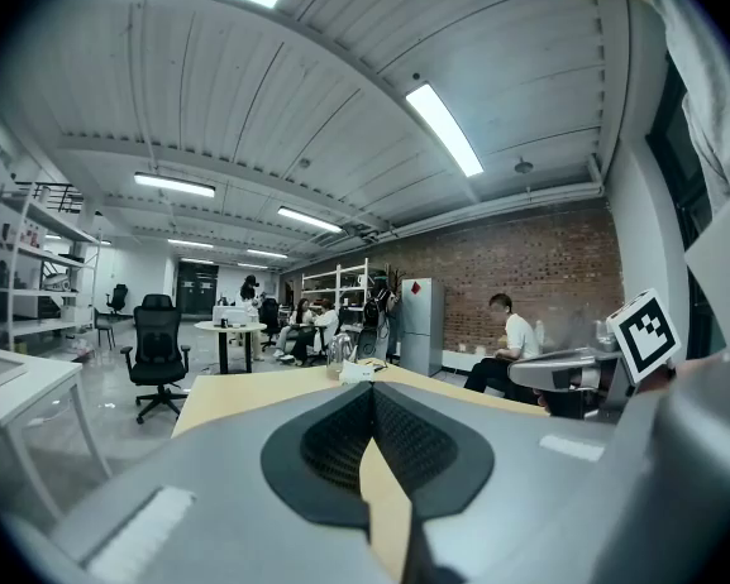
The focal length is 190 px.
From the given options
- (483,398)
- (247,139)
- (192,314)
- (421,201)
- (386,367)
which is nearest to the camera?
(483,398)

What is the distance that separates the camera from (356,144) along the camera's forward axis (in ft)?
5.980

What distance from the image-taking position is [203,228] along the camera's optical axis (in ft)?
12.178

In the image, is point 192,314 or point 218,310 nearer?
point 218,310

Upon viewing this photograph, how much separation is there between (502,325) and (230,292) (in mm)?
6335

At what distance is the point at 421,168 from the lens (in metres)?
2.138

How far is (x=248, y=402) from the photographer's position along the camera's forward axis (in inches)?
21.16

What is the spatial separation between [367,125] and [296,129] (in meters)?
0.732

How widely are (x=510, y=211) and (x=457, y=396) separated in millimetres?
2868

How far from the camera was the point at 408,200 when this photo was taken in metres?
2.904

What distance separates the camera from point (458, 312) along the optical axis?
9.329 ft

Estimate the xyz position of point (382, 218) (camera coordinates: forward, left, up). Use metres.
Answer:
(3.598, -0.343, 1.454)

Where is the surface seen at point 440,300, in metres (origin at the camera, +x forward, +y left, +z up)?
(2.880, -1.194, -0.129)

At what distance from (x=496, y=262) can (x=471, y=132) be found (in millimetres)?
1778

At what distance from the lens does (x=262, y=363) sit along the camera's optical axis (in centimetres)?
281.1

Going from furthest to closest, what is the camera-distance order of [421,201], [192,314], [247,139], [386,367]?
[192,314], [421,201], [247,139], [386,367]

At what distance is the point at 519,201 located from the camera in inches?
74.61

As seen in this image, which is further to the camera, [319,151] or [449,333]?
[449,333]

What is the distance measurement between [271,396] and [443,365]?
9.775 ft

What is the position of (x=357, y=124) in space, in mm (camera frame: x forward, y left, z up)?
(1544, 84, 1666)

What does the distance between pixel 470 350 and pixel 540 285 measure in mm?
1402

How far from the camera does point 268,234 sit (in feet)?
14.425
